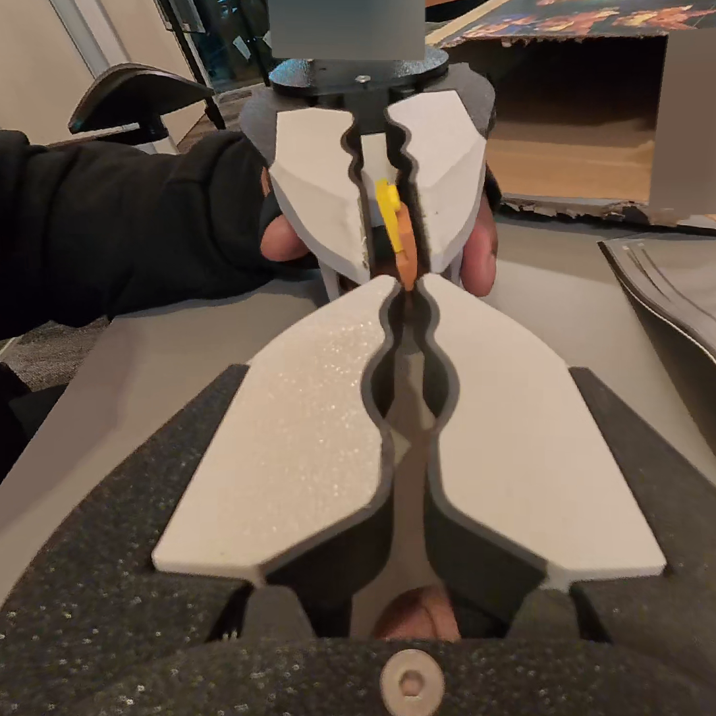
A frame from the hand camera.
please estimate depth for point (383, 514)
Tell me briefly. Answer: Looks like 0.074 m.
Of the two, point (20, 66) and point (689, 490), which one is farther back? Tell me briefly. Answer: Point (20, 66), I'd say.
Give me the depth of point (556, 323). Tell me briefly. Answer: About 0.247 m from the camera.
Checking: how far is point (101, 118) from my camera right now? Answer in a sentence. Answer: I'd say 0.460 m.
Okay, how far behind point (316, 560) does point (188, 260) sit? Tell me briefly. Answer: 0.268 m, approximately.
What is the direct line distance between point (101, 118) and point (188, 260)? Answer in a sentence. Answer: I'd say 0.219 m.
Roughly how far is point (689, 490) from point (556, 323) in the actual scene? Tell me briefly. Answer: Best guess: 0.187 m.
